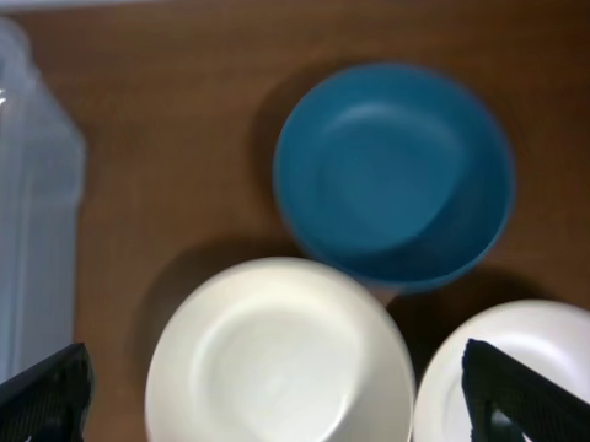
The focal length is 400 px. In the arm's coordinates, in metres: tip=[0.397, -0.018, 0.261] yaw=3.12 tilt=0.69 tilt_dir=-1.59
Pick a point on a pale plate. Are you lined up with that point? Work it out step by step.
Pale plate: pixel (280, 368)
Spot straight below the gripper: (269, 337)
Error right in the image ≈ 0.011 m
Error up in the image ≈ -0.026 m
Image right, in the arm's axes = (cos(yaw), sin(yaw)) = (cos(3.12), sin(3.12)) = (-1.000, 0.022)
Image up, in the arm's axes = (-sin(yaw), cos(yaw)) = (-0.022, -1.000)
Move = error right * image right + error up * image up = 0.011 * (-1.000, 0.022) + (-0.026) * (-0.022, -1.000) = (-0.010, 0.026) m
New position = tip + move = (0.397, -0.018) + (-0.010, 0.026) = (0.387, 0.008) m
Distance to move = sqrt((-0.010)^2 + 0.026^2) = 0.028 m
Lined up (within 0.02 m)? 0.028 >= 0.02, so no
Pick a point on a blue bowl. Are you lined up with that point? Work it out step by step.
Blue bowl: pixel (396, 182)
Spot straight below the gripper: (269, 337)
Error right in the image ≈ 0.122 m
Error up in the image ≈ 0.146 m
Image right, in the arm's axes = (cos(yaw), sin(yaw)) = (cos(3.12), sin(3.12)) = (-1.000, 0.022)
Image up, in the arm's axes = (-sin(yaw), cos(yaw)) = (-0.022, -1.000)
Move = error right * image right + error up * image up = 0.122 * (-1.000, 0.022) + 0.146 * (-0.022, -1.000) = (-0.125, -0.143) m
New position = tip + move = (0.397, -0.018) + (-0.125, -0.143) = (0.272, -0.161) m
Distance to move = sqrt((-0.125)^2 + (-0.143)^2) = 0.190 m
Lined up (within 0.02 m)? 0.190 >= 0.02, so no
